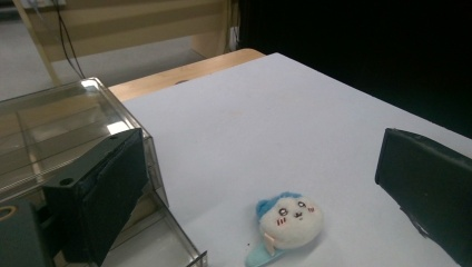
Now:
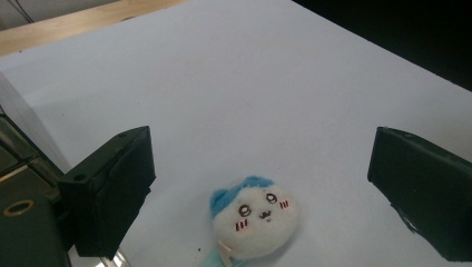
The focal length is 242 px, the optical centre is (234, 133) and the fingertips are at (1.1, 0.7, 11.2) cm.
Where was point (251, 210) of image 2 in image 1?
[287, 212]
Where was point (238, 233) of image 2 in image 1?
[279, 226]
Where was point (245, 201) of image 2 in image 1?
[283, 206]
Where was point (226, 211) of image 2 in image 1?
[269, 213]
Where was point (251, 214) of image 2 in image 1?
[288, 214]
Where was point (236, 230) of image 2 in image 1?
[277, 225]
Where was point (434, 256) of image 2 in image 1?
[443, 259]
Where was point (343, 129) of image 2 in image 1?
[354, 163]
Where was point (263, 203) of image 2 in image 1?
[296, 207]
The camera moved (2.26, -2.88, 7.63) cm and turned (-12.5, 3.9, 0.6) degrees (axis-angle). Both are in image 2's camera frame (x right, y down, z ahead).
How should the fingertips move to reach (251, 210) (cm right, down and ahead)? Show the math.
Match in image 1: (287, 212)
Lens distortion: small
Without the rotation = (287, 212) rotated by (12.5, -3.9, -0.6) degrees = (268, 156)
Shift in y = 156 - 210 = -54 px
Pixels from centre = 156 - 133 = 23 px
Depth = (focal length × move down - pixels from centre × move ahead) / shift = (242 × (-2.88) - 23 × 7.63) / (-54) = (-696.96 - 175.49) / (-54) = -872.45 / (-54) = 16.2 cm
Right of the camera = (x - centre x) × depth / focal length = (251 - 234) × 16.2 / 242 = 1.1 cm
Down from the camera = (y - centre y) × depth / focal length = (210 - 133) × 16.2 / 242 = 5.2 cm
From the fingertips = (right, down, depth) - fingertips = (1.1, 5.2, 16.2) - (1.1, 0.7, 11.2) = (0.0, 4.5, 5.0) cm
Between the fingers? no
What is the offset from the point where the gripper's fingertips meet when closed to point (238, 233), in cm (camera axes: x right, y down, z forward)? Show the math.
Match in image 1: (279, 226)
Lens distortion: small
Without the rotation = (279, 226) rotated by (12.5, -3.9, -0.6) degrees = (261, 168)
Shift in y = 168 - 233 = -65 px
Pixels from centre = 168 - 133 = 35 px
Depth = (focal length × move down - pixels from centre × move ahead) / shift = (242 × (-2.88) - 35 × 7.63) / (-65) = (-696.96 - 267.05) / (-65) = -964.01 / (-65) = 14.8 cm
Right of the camera = (x - centre x) × depth / focal length = (238 - 234) × 14.8 / 242 = 0.2 cm
Down from the camera = (y - centre y) × depth / focal length = (233 - 133) × 14.8 / 242 = 6.1 cm
From the fingertips = (right, down, depth) - fingertips = (0.2, 6.1, 14.8) - (1.1, 0.7, 11.2) = (-0.9, 5.4, 3.6) cm
Between the fingers? no
